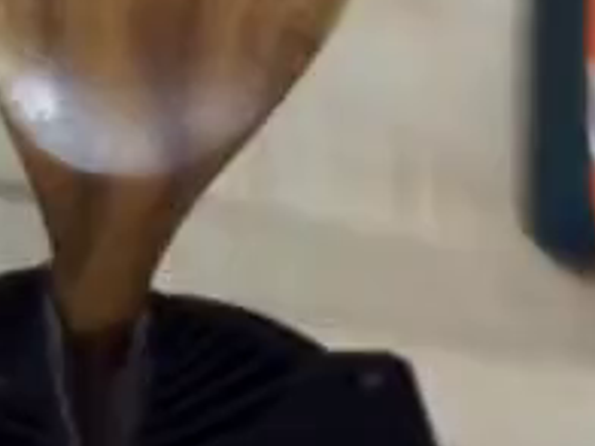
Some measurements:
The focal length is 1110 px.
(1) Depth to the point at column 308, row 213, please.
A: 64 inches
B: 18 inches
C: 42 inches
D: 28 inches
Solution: B: 18 inches
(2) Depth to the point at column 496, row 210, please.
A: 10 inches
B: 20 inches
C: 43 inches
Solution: B: 20 inches
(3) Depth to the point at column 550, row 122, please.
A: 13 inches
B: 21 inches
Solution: B: 21 inches
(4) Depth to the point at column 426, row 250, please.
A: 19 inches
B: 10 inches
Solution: A: 19 inches
